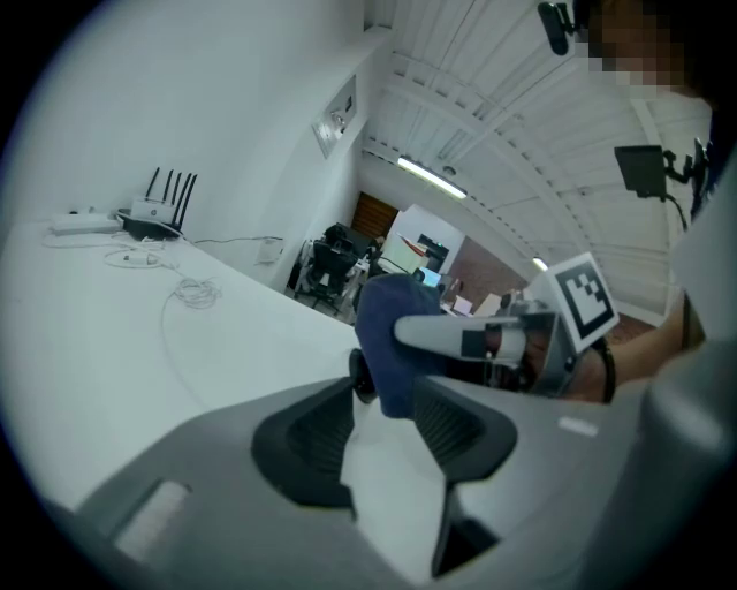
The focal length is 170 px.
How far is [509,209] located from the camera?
2.542 m

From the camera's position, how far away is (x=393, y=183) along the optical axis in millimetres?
3239

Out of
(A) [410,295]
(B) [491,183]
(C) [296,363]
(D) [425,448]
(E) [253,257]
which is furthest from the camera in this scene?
(B) [491,183]

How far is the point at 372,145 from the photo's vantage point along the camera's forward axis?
8.577ft

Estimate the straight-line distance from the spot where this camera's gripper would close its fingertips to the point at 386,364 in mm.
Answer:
33

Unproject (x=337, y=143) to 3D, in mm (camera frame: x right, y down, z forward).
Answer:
(-355, -1361, 1273)

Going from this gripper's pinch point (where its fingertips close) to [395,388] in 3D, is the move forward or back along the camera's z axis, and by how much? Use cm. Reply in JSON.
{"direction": "forward", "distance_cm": 2.5}

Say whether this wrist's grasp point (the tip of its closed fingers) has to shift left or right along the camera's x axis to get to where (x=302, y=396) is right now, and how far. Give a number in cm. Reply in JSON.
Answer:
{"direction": "left", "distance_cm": 4.5}

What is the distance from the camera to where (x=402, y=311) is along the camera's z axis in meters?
0.152

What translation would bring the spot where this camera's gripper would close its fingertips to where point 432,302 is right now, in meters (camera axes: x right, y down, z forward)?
(0.046, -0.044, 0.053)

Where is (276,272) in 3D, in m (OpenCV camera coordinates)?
(-0.921, -0.185, 1.464)

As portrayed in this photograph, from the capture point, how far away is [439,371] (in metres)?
0.139

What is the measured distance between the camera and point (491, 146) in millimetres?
1369

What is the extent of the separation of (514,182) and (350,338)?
3.052 metres

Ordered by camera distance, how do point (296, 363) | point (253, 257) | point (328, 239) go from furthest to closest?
point (328, 239) → point (253, 257) → point (296, 363)

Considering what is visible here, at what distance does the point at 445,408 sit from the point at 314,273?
2064 millimetres

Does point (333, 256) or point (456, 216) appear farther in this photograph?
point (456, 216)

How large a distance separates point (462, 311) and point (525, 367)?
273.4cm

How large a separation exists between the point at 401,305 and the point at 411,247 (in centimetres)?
130.0

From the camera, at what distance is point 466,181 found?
254.5cm

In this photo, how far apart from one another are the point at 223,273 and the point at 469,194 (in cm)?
383.0

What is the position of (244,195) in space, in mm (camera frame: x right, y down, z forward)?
(-690, -509, 706)

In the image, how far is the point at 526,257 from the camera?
3414 millimetres

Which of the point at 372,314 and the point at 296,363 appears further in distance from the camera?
the point at 296,363

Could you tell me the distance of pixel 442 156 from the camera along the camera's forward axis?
223.2cm

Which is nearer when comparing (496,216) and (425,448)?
(425,448)

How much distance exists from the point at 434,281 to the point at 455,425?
258.1 cm
